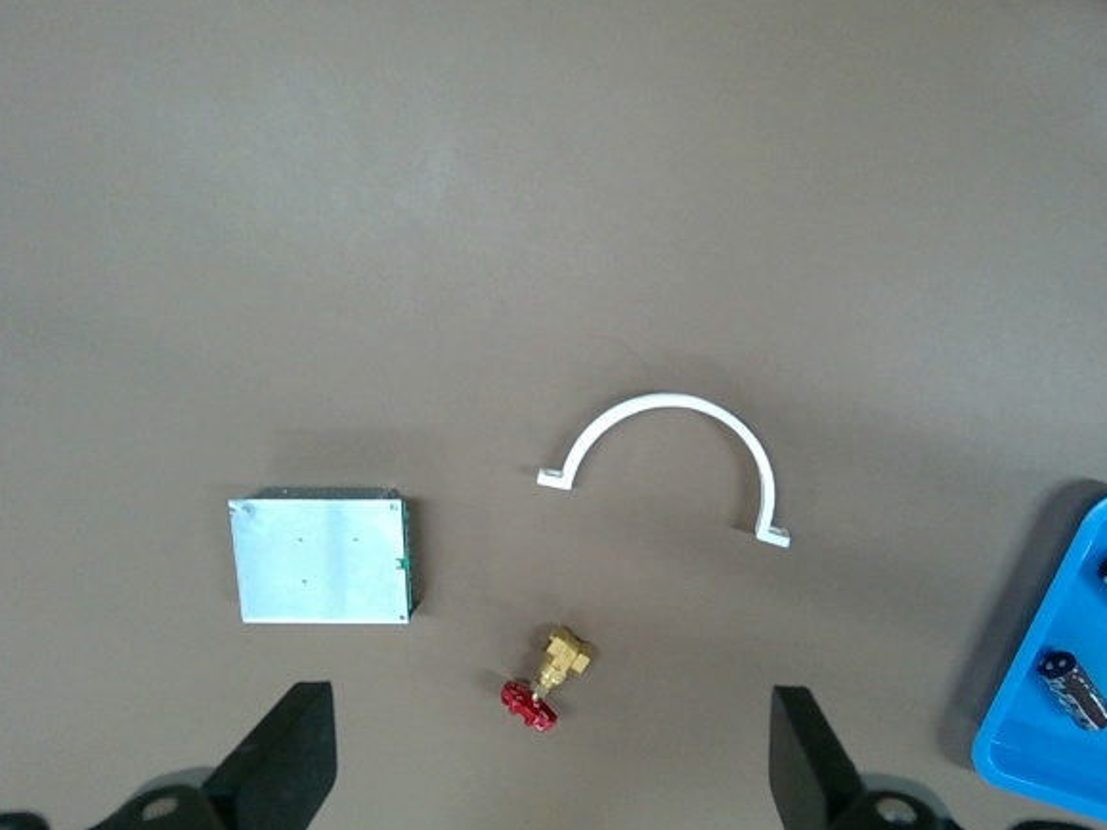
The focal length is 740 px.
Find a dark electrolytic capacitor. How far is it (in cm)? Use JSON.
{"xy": [1065, 677], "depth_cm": 58.2}
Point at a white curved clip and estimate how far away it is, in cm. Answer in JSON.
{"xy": [773, 534], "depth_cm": 56.5}
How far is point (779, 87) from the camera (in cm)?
52.5
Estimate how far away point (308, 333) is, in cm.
56.1
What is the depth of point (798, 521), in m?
0.587
